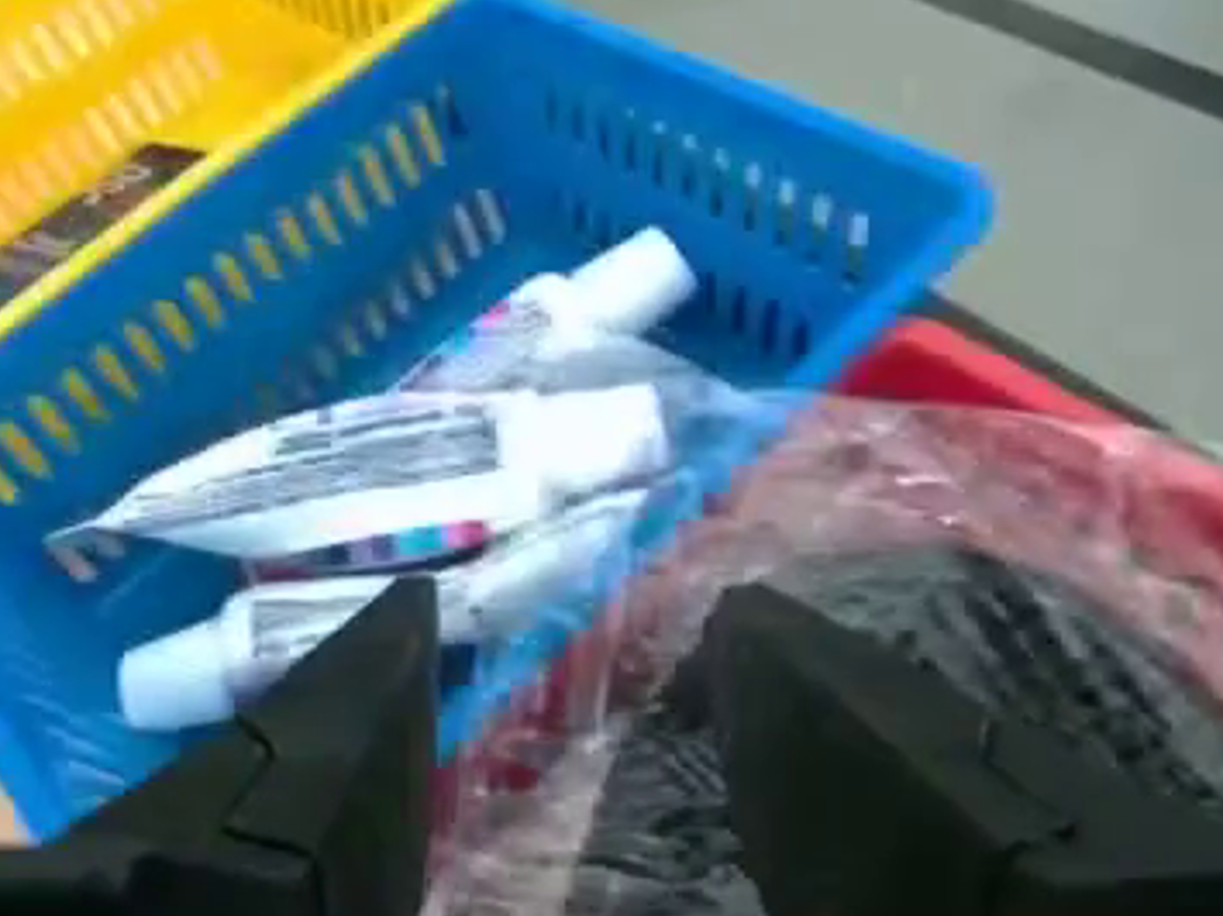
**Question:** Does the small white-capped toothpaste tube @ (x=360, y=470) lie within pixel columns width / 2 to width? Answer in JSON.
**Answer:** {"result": "no"}

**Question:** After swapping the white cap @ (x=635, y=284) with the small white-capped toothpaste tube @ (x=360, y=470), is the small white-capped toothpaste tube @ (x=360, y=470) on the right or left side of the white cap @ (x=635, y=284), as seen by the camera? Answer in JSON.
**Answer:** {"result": "right"}

